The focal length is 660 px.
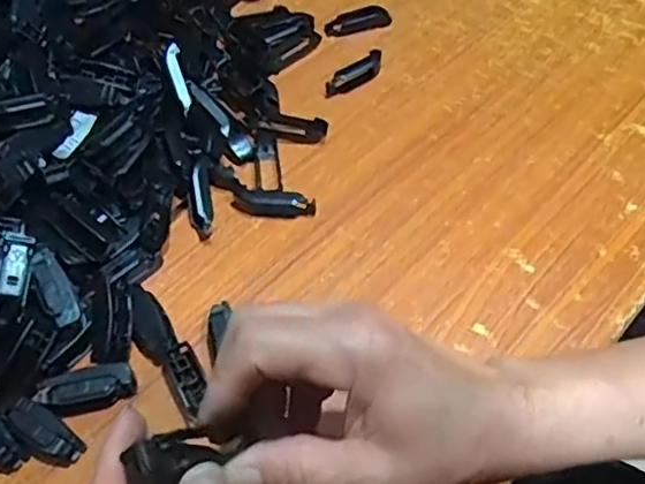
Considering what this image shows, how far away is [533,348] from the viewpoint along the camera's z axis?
377 mm

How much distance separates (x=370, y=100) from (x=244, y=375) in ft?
1.013

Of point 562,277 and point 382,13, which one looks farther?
point 382,13

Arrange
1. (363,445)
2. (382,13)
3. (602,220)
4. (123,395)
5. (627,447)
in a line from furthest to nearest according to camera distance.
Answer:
(382,13)
(602,220)
(123,395)
(627,447)
(363,445)

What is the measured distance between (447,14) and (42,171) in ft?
1.147

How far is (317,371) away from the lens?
0.795 ft

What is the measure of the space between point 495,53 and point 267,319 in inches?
14.49

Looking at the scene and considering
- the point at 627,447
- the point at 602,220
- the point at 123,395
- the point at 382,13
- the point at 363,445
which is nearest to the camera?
the point at 363,445

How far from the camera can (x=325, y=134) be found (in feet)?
1.574

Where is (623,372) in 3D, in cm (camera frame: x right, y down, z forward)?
(13.4, 5.8, 28.6)

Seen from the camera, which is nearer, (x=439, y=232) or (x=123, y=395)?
(x=123, y=395)

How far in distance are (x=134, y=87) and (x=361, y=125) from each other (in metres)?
0.162

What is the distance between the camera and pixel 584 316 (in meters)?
0.387

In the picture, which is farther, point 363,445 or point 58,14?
point 58,14

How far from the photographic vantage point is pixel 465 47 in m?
0.537

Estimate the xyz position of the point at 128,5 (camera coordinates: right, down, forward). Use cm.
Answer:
(-16.4, -20.1, 56.9)

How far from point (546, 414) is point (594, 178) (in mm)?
239

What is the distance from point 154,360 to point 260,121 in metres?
0.194

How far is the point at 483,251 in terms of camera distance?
1.376ft

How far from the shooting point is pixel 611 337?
1.248 feet

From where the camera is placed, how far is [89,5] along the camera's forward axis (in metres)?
0.573

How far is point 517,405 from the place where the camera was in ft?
0.864

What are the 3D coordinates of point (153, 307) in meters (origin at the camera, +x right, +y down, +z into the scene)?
(-0.099, 0.038, 0.392)
